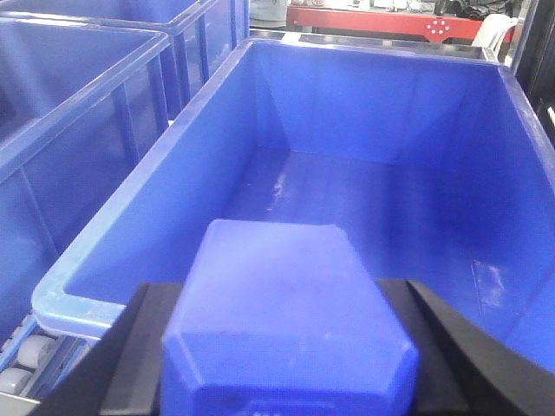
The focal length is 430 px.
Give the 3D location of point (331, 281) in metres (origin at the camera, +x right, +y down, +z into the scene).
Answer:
(0.010, 0.017, 0.082)

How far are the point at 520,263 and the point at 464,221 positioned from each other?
17.5cm

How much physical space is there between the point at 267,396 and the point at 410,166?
63.3 centimetres

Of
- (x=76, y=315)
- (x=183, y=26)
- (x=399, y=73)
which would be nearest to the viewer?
(x=76, y=315)

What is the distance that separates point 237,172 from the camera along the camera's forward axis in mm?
597

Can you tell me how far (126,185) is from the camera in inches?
13.62

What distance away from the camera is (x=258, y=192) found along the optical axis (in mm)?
599

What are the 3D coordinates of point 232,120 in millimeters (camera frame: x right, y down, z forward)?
(-58, -96, 553)

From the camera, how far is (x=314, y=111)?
639 mm

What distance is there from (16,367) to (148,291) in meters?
0.398

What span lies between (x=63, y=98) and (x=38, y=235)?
0.391 m

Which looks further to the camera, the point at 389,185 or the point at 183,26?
the point at 183,26

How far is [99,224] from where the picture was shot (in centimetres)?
31.0

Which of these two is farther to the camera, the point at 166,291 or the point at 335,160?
the point at 335,160

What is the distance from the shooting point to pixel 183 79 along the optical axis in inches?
27.66

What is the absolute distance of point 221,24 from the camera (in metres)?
0.870

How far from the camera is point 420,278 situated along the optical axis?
0.486 metres

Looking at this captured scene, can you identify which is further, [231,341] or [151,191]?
[151,191]

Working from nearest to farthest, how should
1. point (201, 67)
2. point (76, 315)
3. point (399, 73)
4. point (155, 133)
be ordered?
point (76, 315) < point (399, 73) < point (155, 133) < point (201, 67)

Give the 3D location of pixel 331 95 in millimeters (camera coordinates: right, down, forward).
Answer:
(78, -142, 621)

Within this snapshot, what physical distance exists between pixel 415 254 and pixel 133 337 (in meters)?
0.474

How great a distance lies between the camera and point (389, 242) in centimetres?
52.9

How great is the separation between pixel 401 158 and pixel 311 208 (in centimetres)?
17.8
